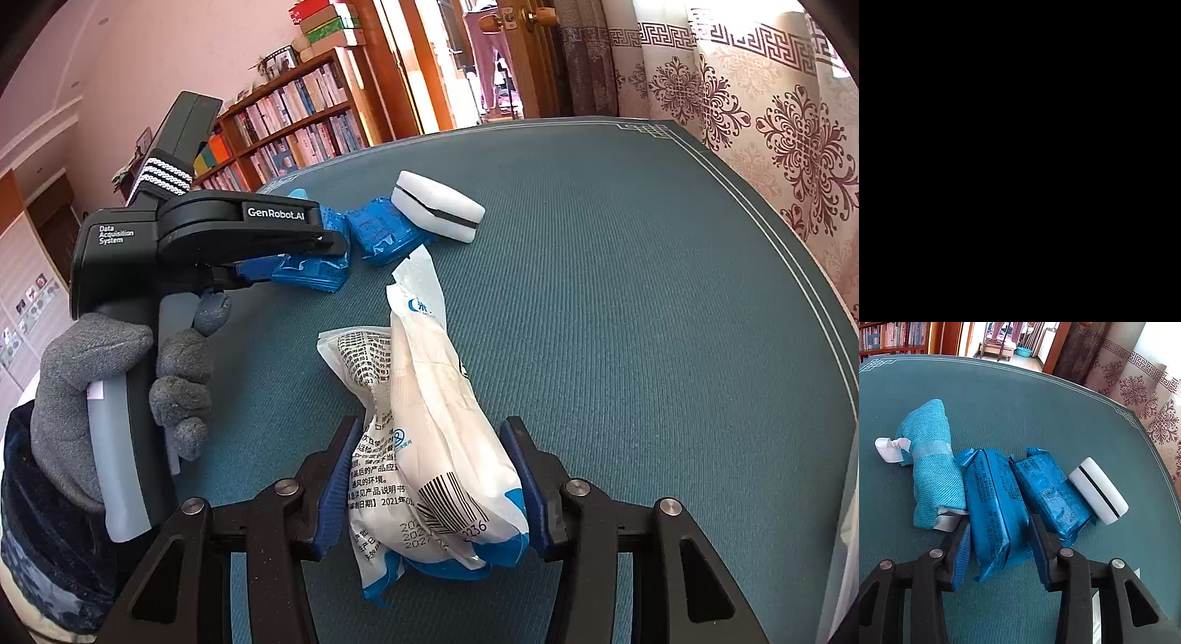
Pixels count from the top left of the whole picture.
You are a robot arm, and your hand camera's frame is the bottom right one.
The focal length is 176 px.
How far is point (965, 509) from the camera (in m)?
0.112
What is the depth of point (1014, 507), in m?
0.113
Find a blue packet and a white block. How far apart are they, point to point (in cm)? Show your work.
Blue packet: pixel (993, 501), depth ≈ 10.7 cm
White block: pixel (1099, 490), depth ≈ 13.4 cm
Gap across the image ≈ 8.8 cm
Depth gap = 13.4 - 10.7 = 2.7 cm
Straight-line distance = √(gap across the image² + depth gap²) = √(8.8² + 2.7²) = 9.2 cm
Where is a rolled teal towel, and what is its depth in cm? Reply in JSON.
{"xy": [933, 467], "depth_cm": 11.6}
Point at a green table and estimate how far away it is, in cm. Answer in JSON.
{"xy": [1030, 407], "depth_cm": 25.2}
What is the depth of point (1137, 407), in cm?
50.0
